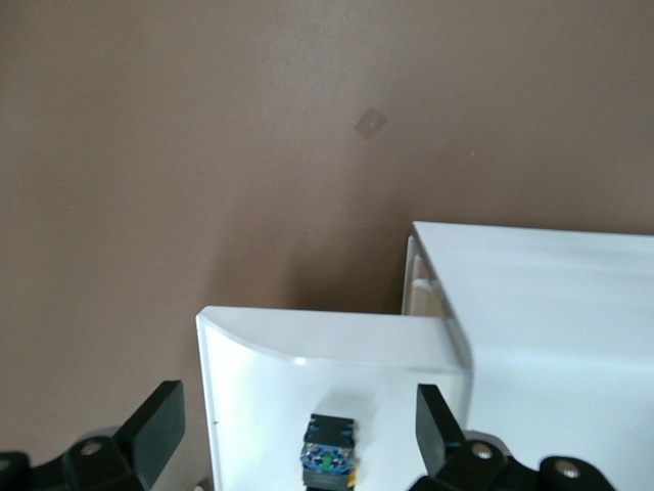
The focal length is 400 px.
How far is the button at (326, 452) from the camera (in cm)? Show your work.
True size: about 3.5 cm
Edges: (301, 452), (354, 452)
Apparent size = 354 - 301 = 53 px
Distance from the camera = focal length * true size / apparent size = 400 * 3.5 / 53 = 26.4 cm
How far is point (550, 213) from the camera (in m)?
0.444
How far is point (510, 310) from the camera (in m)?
0.236
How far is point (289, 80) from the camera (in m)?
0.418
